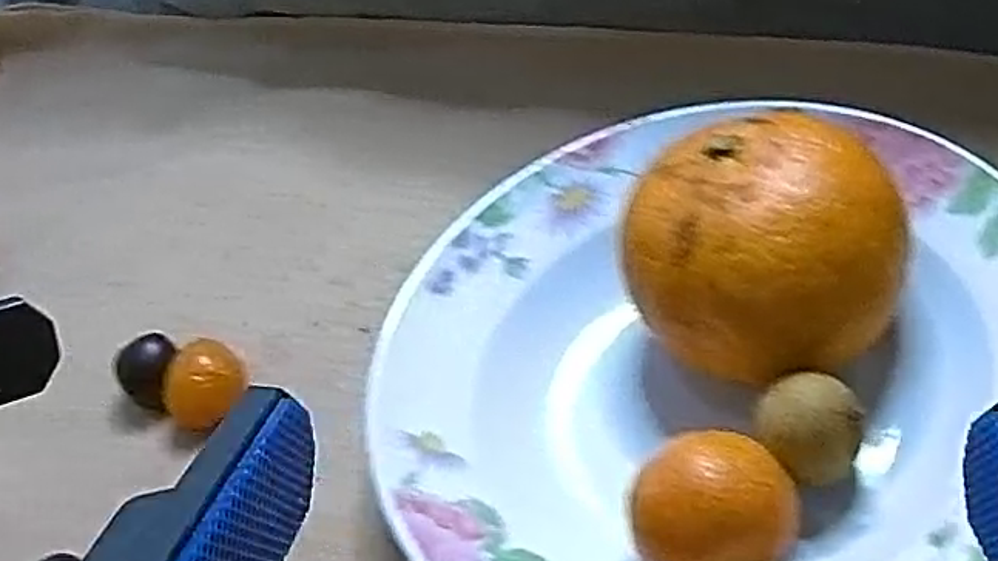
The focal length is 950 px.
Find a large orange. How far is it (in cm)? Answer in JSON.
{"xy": [765, 231], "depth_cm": 21.2}
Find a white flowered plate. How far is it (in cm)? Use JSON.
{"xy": [517, 386], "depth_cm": 24.9}
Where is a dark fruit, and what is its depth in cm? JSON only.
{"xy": [141, 364], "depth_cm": 27.0}
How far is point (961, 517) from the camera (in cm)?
18.6
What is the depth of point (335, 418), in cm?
26.3
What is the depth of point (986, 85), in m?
0.299
